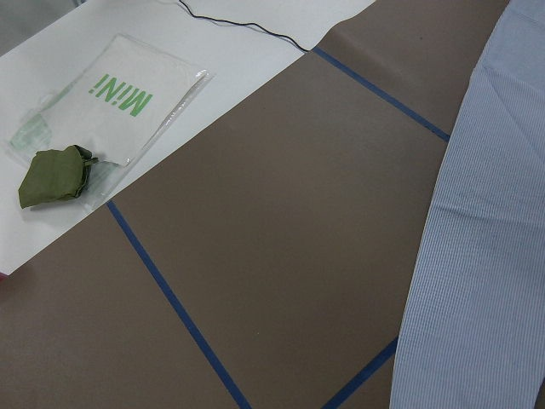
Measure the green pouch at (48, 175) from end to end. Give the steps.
Real span ≈ 12.6 cm
Edges: (22, 181), (89, 168)
Span in the image = √((89 - 22)² + (181 - 168)²) = 68 px
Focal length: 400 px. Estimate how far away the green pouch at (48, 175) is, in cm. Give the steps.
Depth = focal length × real span / span in the image = 400 × 12.6 / 68 = 74.1 cm
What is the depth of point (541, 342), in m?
0.392
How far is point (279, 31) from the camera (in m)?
0.835
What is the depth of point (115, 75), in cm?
86.3
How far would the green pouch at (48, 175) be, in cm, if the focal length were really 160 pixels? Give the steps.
Depth = focal length × real span / span in the image = 160 × 12.6 / 68 = 29.6 cm
